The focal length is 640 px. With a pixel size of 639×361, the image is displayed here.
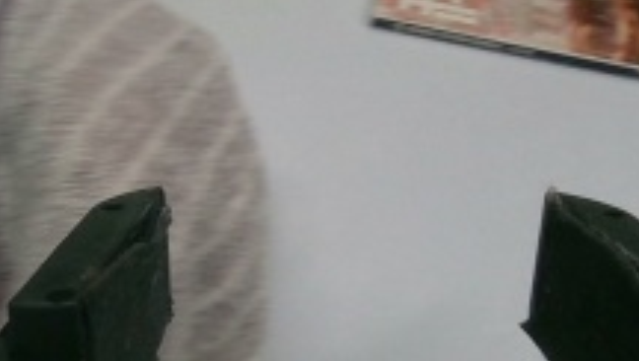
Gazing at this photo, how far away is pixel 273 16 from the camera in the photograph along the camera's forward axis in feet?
1.070

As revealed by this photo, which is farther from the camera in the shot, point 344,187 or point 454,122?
point 454,122

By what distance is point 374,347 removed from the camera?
197 millimetres

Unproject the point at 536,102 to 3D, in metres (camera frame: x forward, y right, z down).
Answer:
(0.297, 0.098, -0.035)

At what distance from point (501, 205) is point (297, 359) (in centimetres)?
10.5

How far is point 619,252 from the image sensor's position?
3.30 inches

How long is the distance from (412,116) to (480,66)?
0.057 meters

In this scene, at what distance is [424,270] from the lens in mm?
221

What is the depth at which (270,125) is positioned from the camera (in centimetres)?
26.5

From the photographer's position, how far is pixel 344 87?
0.949 feet

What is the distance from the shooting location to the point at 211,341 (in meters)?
0.159

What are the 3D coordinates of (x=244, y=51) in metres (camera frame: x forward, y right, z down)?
(0.301, -0.036, -0.060)

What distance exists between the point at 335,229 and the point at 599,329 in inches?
5.74

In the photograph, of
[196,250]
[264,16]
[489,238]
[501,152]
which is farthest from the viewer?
[264,16]

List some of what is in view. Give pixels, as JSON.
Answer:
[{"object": "slipper", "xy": [107, 110]}]

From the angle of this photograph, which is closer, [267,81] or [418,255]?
[418,255]

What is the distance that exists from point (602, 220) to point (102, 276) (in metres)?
0.068

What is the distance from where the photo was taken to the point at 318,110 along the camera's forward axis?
27.6cm
